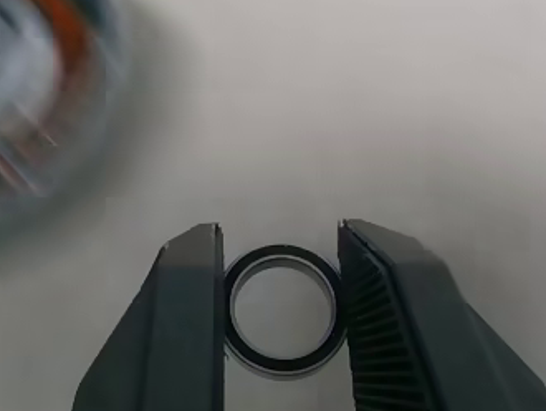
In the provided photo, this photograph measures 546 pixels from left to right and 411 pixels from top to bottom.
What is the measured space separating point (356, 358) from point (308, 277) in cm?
3.3

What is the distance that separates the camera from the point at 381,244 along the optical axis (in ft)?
0.282

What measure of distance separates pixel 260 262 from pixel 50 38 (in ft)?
0.218

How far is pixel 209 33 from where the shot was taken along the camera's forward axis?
0.155m

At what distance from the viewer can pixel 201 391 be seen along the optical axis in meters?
0.065

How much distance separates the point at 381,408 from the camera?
79 millimetres

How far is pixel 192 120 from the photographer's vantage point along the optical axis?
5.65 inches

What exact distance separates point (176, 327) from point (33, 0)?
100 millimetres

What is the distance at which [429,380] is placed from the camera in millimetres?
65

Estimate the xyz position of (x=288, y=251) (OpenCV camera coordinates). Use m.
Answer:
(0.003, 0.008, 0.125)

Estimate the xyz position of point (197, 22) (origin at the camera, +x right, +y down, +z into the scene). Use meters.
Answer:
(-0.018, -0.045, 0.157)

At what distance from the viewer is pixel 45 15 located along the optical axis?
0.138 meters

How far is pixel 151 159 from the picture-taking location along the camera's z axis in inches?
5.45

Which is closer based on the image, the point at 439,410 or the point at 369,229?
the point at 439,410

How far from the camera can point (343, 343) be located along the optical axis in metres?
0.113

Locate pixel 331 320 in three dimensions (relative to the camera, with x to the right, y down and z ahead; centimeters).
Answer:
(1.0, 2.0, 11.6)

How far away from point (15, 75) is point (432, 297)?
9.8cm
